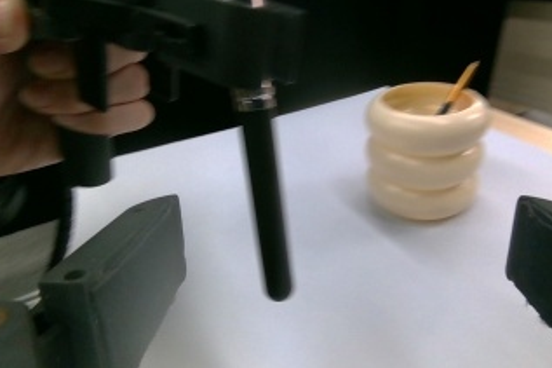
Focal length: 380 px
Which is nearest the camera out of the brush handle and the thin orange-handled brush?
brush handle

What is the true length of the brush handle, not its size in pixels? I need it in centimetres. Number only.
6.9

